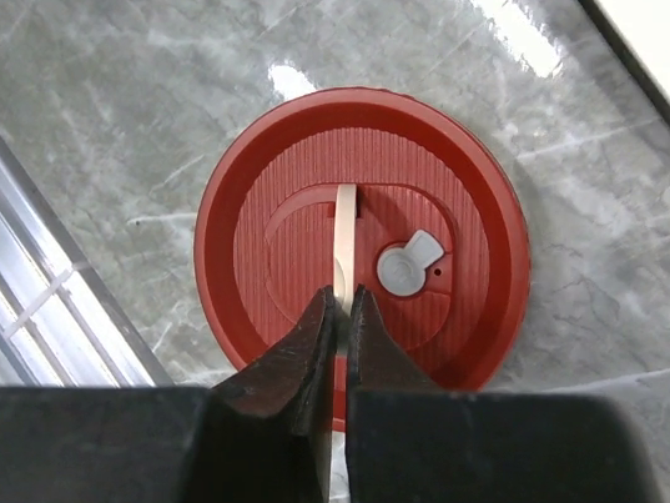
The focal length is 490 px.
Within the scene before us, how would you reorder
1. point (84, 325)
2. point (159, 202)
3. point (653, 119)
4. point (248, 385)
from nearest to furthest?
point (248, 385), point (653, 119), point (159, 202), point (84, 325)

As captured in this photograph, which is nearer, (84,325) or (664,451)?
(664,451)

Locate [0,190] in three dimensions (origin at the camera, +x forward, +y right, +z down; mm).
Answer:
(238, -158, -29)

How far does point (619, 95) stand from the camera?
0.142 meters

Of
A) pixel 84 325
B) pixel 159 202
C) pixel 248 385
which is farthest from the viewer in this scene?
pixel 84 325

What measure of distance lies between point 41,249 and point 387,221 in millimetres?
170

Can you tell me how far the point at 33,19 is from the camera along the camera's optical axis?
217 millimetres

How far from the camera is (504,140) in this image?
155 mm

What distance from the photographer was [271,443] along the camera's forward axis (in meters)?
0.048

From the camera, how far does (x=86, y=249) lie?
227mm

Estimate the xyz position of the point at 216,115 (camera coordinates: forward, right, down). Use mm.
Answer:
(192, -46, -53)

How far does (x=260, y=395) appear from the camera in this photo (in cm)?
7.3

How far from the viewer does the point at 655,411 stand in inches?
5.99

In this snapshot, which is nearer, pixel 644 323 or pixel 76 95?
pixel 644 323

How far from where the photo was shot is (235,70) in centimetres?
18.6

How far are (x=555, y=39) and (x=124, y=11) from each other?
0.166 metres

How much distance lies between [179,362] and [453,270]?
12.8 centimetres

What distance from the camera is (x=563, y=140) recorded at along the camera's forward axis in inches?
5.88

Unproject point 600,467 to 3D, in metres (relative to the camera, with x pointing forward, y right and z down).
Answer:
(0.030, 0.017, 0.013)

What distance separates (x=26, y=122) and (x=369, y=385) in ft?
0.732

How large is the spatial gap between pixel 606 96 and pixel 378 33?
76 millimetres

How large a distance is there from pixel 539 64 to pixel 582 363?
9.8 cm

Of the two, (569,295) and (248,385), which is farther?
(569,295)
